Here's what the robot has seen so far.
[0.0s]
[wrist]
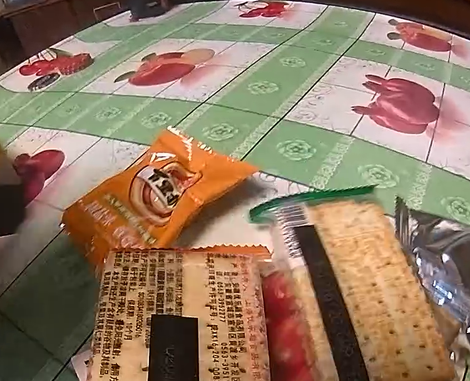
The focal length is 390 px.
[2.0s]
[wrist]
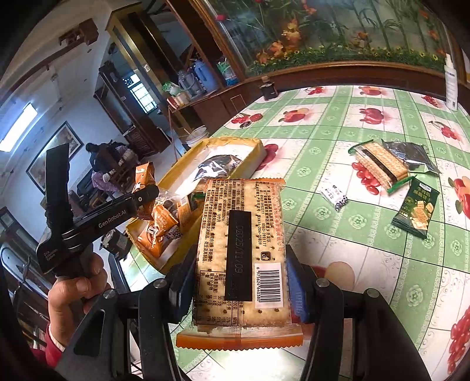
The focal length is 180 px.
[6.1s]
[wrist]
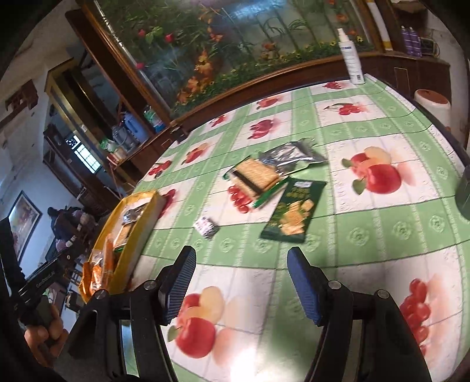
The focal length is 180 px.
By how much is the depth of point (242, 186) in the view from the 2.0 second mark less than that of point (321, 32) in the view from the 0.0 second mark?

252 millimeters

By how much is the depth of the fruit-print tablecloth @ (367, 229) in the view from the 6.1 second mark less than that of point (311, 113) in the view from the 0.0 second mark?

110 millimeters

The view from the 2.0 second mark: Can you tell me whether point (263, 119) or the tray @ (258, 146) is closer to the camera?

the tray @ (258, 146)

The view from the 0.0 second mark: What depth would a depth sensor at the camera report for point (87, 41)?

478 millimeters

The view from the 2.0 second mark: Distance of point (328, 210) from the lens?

212 millimeters

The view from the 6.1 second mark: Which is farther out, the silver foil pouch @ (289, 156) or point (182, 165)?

point (182, 165)

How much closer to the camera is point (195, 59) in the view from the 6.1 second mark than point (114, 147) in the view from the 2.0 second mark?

1596 millimeters

